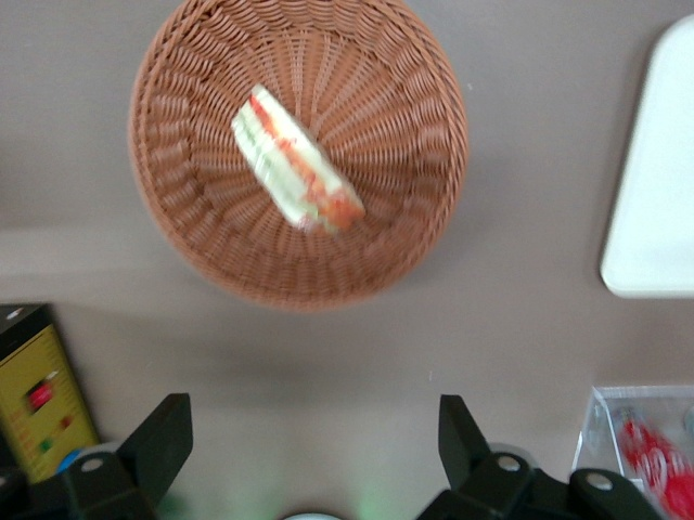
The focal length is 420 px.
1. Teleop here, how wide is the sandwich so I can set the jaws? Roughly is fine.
2 inches
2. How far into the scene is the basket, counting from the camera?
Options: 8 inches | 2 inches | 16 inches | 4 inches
16 inches
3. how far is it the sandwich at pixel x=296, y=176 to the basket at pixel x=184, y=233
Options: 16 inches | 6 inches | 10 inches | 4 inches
6 inches
